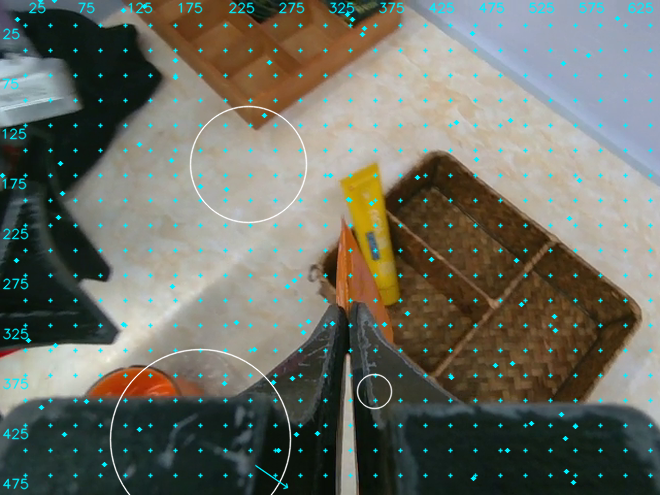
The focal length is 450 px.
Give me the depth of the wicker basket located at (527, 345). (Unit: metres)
0.463 meters.
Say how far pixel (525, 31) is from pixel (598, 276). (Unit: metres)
0.336 meters.
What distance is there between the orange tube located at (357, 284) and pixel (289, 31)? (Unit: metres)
0.541 meters.
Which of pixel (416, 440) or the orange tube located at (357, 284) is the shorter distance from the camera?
Pixel (416, 440).
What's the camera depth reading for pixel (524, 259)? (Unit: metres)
0.491 meters.
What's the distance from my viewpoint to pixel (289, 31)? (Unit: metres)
0.603 meters.
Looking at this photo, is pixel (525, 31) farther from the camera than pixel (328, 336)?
Yes.
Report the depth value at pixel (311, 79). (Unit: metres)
0.575 meters.
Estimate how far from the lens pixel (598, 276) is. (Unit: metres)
0.410 meters.
